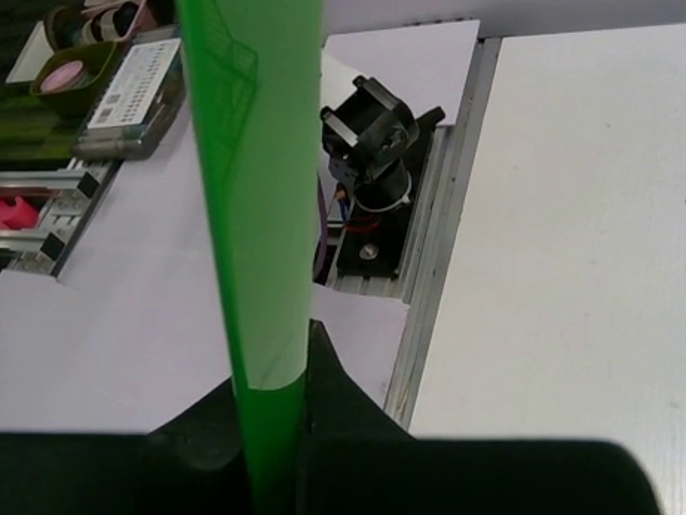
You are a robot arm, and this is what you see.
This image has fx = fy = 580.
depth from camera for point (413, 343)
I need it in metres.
Roughly 0.556m.
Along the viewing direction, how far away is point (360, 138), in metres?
Roughly 0.533m.
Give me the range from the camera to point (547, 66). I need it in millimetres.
Roughly 699mm.
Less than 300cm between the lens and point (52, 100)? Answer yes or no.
Yes.
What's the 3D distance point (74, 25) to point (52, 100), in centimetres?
Roughly 48.0cm.
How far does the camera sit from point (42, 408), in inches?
Roughly 25.6in.
